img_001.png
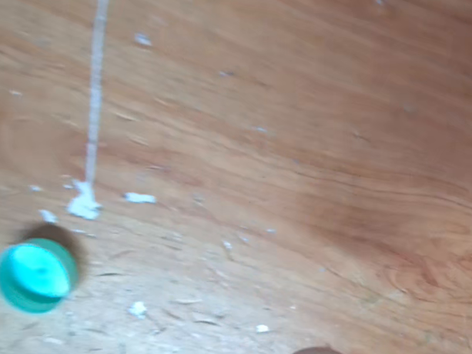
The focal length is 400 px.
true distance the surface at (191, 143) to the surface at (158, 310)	0.065 m
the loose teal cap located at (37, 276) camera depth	0.167 m
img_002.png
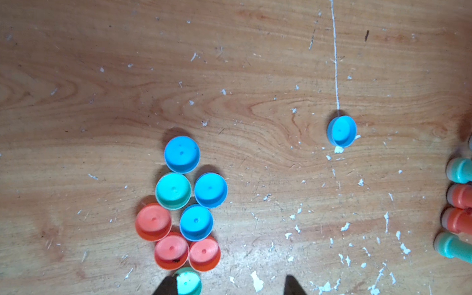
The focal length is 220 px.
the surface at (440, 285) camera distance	0.274 m
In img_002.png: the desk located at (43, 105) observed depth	0.145 m
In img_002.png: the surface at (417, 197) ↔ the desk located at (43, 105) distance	0.353 m
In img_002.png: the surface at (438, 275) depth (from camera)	0.272 m
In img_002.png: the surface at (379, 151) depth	0.231 m
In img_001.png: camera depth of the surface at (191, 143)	0.155 m
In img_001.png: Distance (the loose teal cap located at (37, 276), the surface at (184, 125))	0.077 m
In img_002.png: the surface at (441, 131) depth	0.254 m
